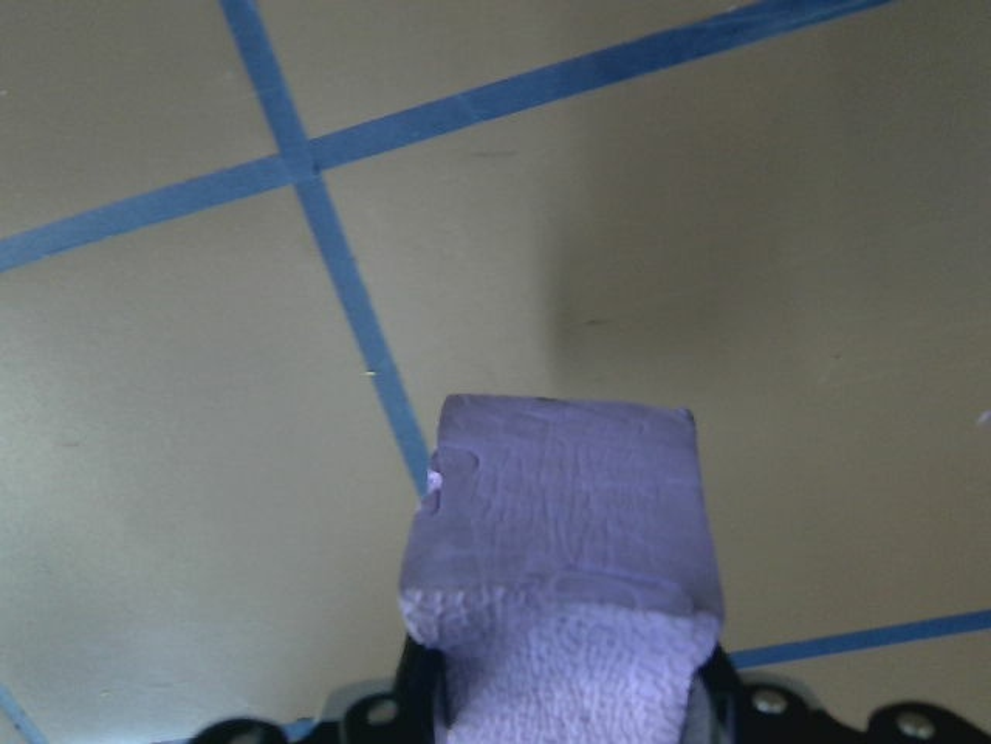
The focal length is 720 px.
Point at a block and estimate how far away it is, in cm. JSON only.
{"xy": [565, 566], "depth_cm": 12.4}
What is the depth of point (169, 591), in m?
0.288
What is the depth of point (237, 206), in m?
0.222
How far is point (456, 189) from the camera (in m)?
0.216
